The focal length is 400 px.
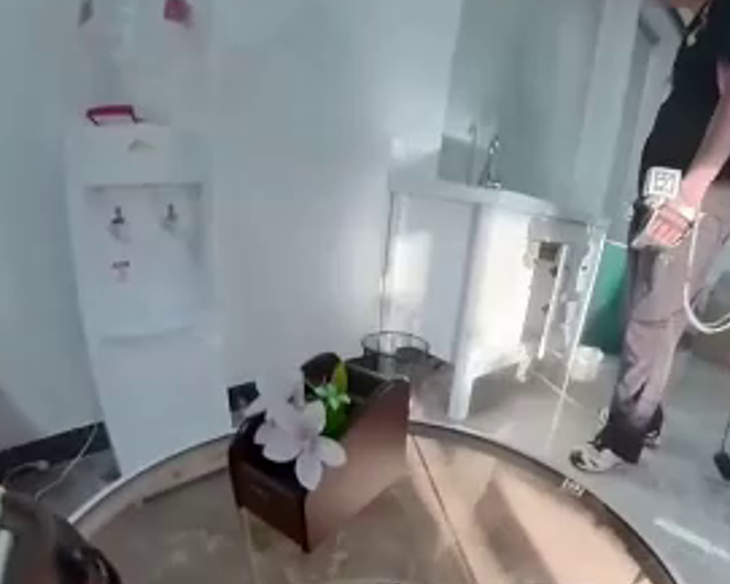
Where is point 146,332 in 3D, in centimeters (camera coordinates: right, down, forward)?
(-47.1, 7.1, 86.5)

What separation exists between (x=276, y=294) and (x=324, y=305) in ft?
0.647

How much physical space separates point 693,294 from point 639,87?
2960 millimetres

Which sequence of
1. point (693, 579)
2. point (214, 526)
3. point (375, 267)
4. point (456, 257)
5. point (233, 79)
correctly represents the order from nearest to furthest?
point (214, 526) → point (693, 579) → point (233, 79) → point (456, 257) → point (375, 267)

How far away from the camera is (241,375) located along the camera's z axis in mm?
1366

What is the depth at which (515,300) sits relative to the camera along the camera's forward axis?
1406mm

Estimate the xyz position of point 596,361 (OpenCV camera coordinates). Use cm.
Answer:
(127.6, 35.3, 198.4)

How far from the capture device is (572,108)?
2.422 meters

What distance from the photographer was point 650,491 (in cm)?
96.2

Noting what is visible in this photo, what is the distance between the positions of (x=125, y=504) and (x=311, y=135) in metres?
1.197

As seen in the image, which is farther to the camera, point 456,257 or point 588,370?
point 588,370

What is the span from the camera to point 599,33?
7.931 ft

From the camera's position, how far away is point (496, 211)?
122.5 cm

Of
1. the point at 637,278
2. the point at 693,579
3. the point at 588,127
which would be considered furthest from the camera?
the point at 588,127

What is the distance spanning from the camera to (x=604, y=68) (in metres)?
2.481

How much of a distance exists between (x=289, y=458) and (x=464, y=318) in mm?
1090

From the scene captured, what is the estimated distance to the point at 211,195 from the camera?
2.996 feet

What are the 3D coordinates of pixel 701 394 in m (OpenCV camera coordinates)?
(1.867, 0.498, 1.717)

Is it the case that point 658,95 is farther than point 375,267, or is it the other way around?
point 658,95

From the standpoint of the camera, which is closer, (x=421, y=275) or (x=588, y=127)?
(x=421, y=275)

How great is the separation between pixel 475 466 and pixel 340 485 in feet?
0.701

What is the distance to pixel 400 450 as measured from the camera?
407 millimetres

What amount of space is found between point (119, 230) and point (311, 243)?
0.691m
